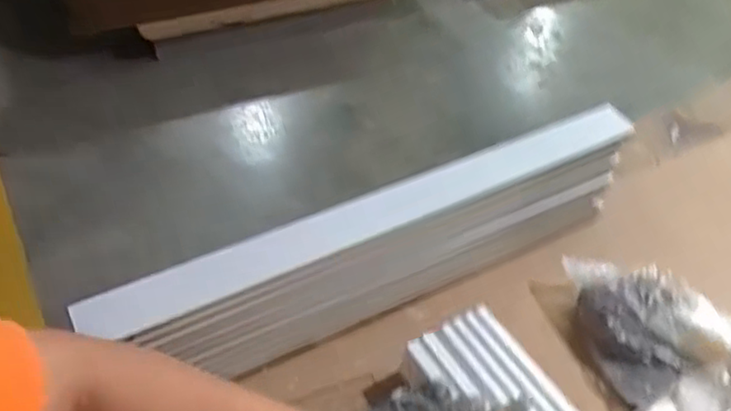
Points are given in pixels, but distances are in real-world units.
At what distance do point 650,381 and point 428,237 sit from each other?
29.0cm

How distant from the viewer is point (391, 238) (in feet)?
2.183

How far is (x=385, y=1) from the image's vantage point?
2.739 m

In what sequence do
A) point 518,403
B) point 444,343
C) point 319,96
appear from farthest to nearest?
point 319,96 > point 444,343 > point 518,403

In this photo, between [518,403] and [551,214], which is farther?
[551,214]

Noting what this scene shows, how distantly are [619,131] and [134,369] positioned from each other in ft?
1.968

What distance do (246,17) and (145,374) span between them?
254.5 cm

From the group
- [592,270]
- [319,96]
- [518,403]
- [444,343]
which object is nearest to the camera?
[518,403]

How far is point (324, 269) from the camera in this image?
645 millimetres

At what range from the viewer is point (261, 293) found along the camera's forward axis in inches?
24.20

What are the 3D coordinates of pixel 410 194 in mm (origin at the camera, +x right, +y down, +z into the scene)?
(47, -12, 685)

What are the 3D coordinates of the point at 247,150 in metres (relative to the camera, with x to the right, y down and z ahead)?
(-0.448, -0.207, 2.489)

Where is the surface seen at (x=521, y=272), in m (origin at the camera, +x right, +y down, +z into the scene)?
(0.215, 0.092, 0.904)

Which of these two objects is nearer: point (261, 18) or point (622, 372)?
point (622, 372)

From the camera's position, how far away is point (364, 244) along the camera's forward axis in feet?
2.142

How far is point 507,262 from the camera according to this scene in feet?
2.870

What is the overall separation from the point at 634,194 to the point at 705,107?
11.07 inches

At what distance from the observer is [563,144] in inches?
29.43

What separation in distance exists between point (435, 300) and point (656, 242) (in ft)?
1.448

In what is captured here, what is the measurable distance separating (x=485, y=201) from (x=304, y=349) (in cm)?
25.8

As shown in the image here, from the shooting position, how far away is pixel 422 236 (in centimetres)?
69.1

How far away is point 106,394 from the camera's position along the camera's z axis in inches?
16.91

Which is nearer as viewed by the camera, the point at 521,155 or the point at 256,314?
the point at 256,314
